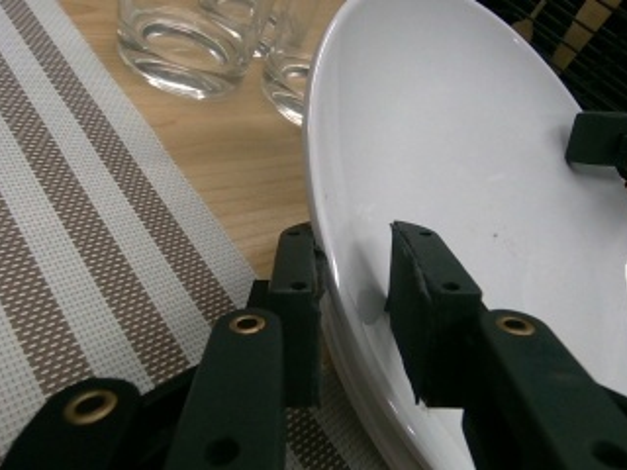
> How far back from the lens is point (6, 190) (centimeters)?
13.3
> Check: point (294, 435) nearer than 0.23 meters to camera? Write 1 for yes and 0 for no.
1
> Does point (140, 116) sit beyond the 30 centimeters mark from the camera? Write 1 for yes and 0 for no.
0
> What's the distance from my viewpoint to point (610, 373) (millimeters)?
170
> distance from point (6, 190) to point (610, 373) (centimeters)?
23.0
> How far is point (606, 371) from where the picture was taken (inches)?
6.7
